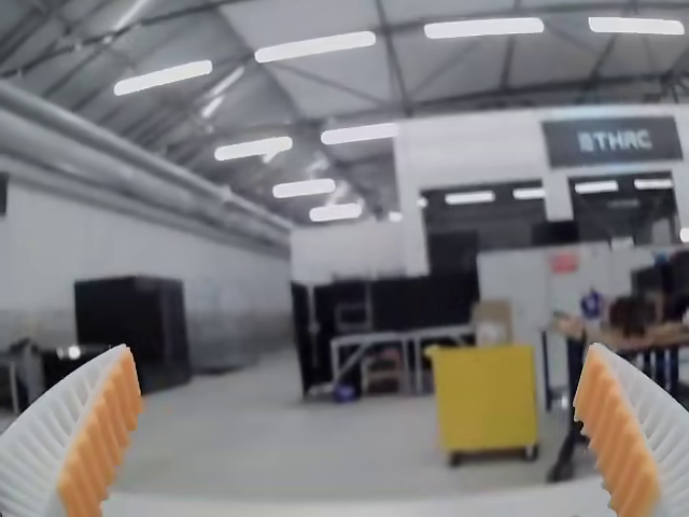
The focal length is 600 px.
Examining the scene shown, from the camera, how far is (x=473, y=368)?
4.03 meters

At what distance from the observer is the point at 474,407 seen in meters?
4.07

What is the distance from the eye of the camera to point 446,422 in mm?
4157

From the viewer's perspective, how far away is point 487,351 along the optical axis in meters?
3.98

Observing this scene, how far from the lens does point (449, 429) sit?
13.641 feet

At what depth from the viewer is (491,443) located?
13.337ft
